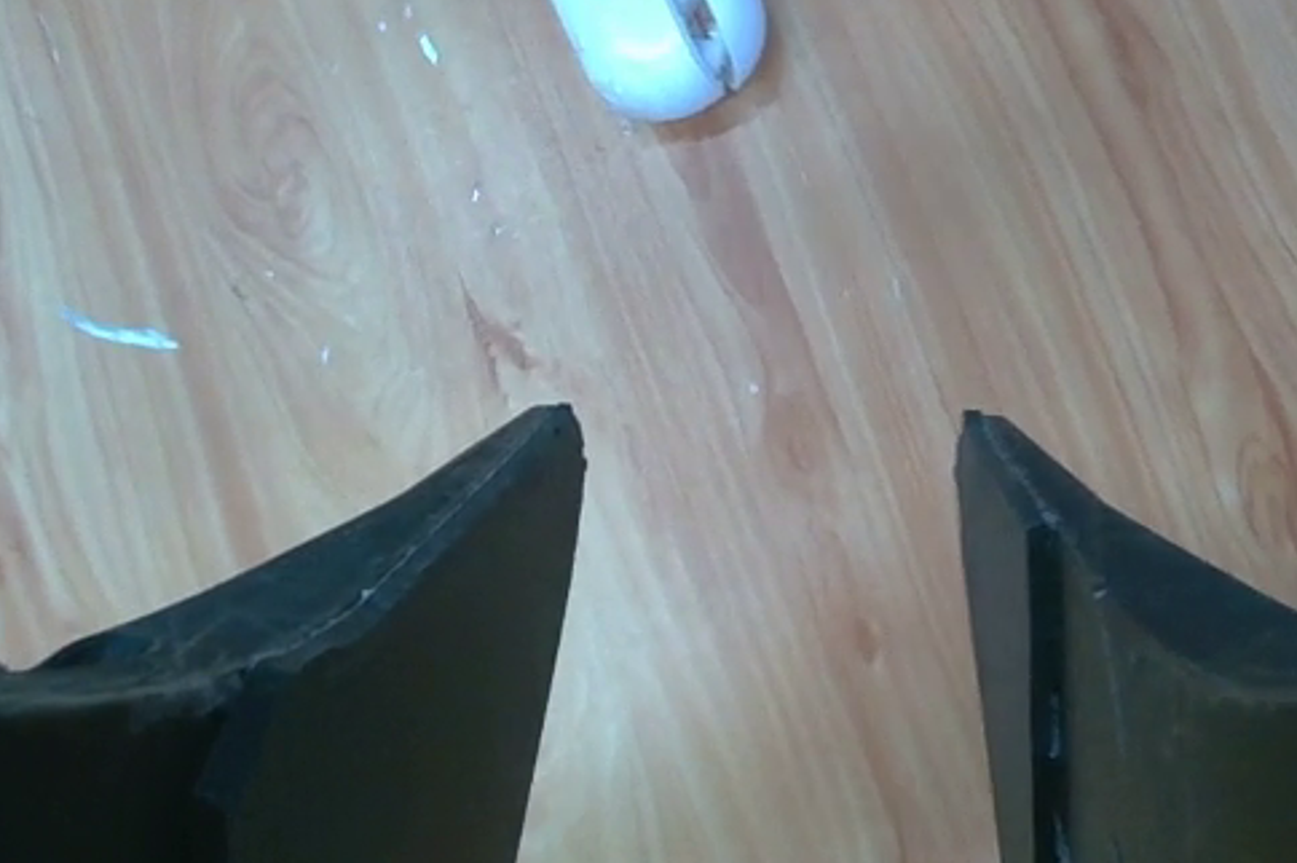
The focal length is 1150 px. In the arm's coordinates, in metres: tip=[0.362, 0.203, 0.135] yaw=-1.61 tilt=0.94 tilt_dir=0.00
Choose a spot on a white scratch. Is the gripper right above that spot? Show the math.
White scratch: pixel (121, 336)
Spot straight below the gripper: (816, 413)
Offset right in the picture ≈ -0.176 m
Offset up in the picture ≈ 0.019 m
Picture right, in the arm's axes = (cos(yaw), sin(yaw)) = (cos(-1.61), sin(-1.61)) = (-0.039, -0.999)
Picture up, in the arm's axes = (-sin(yaw), cos(yaw)) = (0.999, -0.039)
Move = offset right × picture right + offset up × picture up = -0.176 × (-0.039, -0.999) + 0.019 × (0.999, -0.039) = (0.026, 0.175) m
Goal = tip + move = (0.362, 0.203) + (0.026, 0.175) = (0.388, 0.378) m
Length of the move = √(0.026² + 0.175²) = 0.177 m
Lined up (within 0.02 m)? 0.177 ≥ 0.02, so no
